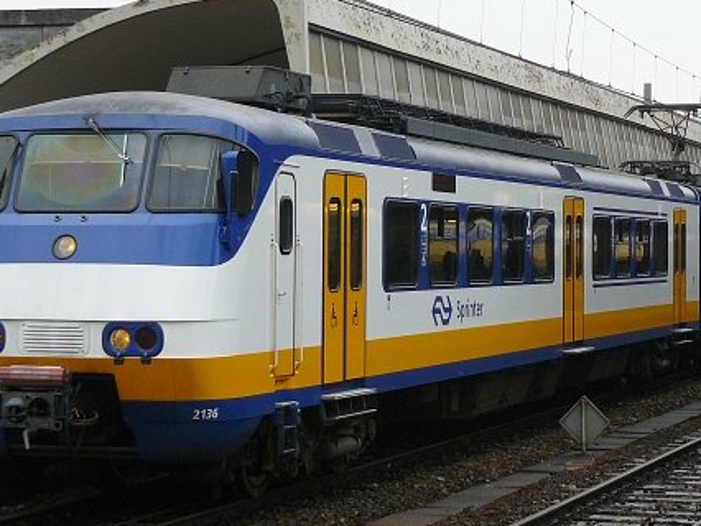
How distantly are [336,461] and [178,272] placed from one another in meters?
3.48

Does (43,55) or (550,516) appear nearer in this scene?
(550,516)

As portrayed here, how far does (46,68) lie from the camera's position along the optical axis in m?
25.4

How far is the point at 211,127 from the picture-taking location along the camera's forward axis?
12232mm

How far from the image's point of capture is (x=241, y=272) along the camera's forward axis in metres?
12.1

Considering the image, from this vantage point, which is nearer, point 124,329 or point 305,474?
point 124,329

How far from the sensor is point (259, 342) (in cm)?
1235

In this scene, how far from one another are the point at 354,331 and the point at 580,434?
411 centimetres

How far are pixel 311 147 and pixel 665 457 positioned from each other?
503cm

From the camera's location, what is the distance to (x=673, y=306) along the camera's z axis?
24.7 metres

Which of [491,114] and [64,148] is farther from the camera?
[491,114]

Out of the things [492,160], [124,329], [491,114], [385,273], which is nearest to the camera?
[124,329]

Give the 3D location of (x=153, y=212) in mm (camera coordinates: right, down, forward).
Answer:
(-1342, -344, 12094)

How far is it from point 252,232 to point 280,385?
121 centimetres

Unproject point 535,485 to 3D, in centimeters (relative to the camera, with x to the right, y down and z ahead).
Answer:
(157, 189, 1494)

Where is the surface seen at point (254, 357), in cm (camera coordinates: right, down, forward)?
(-67, 65, 1228)

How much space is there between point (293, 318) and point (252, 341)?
0.73 m

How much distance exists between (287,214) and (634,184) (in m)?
10.8

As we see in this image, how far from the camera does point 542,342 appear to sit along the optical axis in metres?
18.9

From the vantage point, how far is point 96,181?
12.3m

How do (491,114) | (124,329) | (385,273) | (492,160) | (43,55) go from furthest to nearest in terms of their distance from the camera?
1. (491,114)
2. (43,55)
3. (492,160)
4. (385,273)
5. (124,329)

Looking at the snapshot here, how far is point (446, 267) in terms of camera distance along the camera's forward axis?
16.0 metres

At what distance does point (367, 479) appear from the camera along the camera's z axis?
50.7 feet
